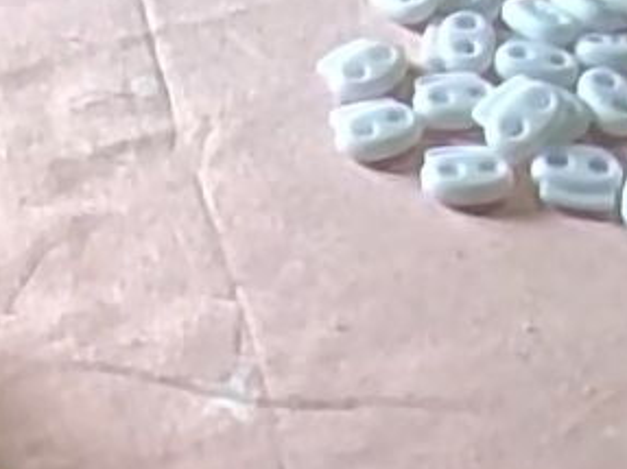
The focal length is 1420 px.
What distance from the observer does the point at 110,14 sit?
377mm

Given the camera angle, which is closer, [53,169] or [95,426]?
[95,426]

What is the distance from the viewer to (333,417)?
0.30 m

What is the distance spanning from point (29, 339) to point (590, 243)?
5.19 inches

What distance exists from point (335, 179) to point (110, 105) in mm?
61

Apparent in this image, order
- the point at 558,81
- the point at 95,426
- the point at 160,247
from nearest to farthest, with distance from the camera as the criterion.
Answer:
the point at 95,426 < the point at 160,247 < the point at 558,81

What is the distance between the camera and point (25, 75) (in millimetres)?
360

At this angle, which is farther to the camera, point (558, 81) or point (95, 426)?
point (558, 81)

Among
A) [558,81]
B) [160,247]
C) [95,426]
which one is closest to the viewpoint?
[95,426]

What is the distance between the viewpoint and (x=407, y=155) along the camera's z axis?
0.35m

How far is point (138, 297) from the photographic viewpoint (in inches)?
12.52

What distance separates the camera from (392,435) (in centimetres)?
29.7

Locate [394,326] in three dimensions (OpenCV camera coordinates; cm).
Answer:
(1.8, 2.0, 31.5)

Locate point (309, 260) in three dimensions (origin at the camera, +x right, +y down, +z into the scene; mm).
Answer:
(-1, 6, 324)

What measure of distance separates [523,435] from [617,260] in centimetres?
5.7

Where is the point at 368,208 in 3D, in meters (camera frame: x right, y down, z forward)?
(0.013, -0.006, 0.338)

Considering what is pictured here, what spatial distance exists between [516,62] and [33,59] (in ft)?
0.41

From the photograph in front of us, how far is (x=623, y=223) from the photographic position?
0.34 meters

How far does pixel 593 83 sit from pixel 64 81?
5.32 inches

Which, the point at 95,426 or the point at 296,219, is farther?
the point at 296,219

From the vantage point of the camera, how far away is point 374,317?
317 millimetres

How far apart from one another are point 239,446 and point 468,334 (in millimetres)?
57

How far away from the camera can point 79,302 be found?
31.6cm
